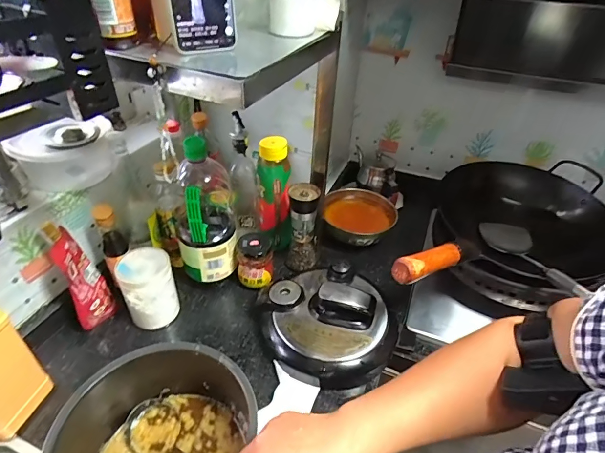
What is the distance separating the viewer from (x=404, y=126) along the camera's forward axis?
95.3 centimetres

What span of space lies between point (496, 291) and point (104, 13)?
0.68 m

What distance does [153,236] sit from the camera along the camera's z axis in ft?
2.36

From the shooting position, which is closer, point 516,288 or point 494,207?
point 516,288

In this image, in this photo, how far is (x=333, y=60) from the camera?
0.60m

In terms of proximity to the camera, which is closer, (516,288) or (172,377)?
(172,377)

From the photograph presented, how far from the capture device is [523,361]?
0.35 m

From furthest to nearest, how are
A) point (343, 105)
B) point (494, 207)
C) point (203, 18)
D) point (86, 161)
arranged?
point (343, 105) > point (494, 207) > point (86, 161) > point (203, 18)

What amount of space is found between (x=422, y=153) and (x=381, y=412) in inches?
30.98

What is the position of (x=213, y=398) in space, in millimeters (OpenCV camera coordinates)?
(-127, 246, 547)

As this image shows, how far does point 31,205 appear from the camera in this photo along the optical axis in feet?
1.93

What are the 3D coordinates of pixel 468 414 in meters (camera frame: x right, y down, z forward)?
(0.146, 0.165, 0.336)

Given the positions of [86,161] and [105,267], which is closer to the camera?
[86,161]

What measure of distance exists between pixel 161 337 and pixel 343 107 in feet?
2.32

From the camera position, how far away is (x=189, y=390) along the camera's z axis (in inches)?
21.48

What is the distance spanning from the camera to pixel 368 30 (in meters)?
0.88

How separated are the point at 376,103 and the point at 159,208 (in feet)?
2.03

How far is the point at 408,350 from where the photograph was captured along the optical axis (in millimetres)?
645

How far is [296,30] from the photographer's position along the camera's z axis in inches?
20.51

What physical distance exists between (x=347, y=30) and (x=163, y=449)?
2.723ft

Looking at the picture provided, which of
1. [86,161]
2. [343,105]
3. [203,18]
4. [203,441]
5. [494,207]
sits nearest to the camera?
[203,18]

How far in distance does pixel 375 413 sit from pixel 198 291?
1.582ft

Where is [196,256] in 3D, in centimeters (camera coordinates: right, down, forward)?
(-19.0, 5.3, 68.8)
